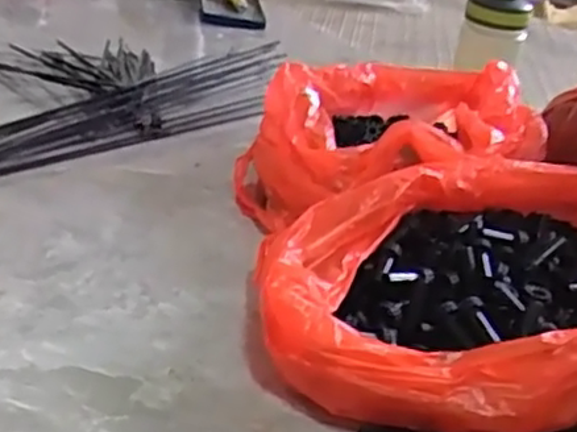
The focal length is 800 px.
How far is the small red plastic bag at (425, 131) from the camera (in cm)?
73.7
